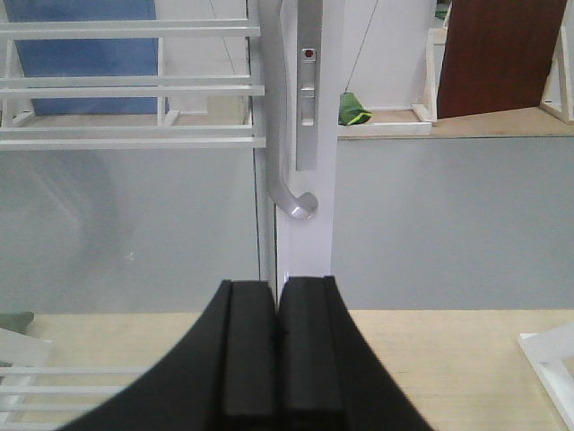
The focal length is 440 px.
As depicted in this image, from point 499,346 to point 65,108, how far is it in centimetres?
122.0

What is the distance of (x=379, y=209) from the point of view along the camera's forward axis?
2.083 metres

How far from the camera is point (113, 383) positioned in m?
0.843

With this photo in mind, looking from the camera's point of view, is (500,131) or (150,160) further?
(500,131)

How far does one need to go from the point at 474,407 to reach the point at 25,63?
3.789 feet

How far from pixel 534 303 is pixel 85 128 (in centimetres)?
152.5

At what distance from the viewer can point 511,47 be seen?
114.82 inches

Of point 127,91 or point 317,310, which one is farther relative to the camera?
point 127,91

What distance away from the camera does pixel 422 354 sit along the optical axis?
1217mm

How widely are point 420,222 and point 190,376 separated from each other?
201.6cm

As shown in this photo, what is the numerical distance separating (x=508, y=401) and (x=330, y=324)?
1226 millimetres

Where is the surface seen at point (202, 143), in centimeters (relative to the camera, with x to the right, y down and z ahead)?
(-9.1, -6.6, 54.4)

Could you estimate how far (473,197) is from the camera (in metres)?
2.150

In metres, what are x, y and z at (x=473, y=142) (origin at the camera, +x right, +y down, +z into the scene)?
(1.209, -0.337, 2.721)

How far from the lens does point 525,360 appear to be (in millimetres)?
1182

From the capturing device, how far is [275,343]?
89 millimetres

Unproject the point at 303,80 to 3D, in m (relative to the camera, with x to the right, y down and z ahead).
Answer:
(0.031, -0.133, 0.504)

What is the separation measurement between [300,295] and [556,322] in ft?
4.873

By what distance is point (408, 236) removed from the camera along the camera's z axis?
1884mm

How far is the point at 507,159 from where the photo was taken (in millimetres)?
2492

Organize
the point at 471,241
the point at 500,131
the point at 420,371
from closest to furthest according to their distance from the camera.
the point at 420,371
the point at 471,241
the point at 500,131

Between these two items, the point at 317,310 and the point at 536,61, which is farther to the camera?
the point at 536,61

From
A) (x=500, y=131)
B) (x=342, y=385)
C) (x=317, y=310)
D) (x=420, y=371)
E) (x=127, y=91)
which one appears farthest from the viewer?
(x=500, y=131)
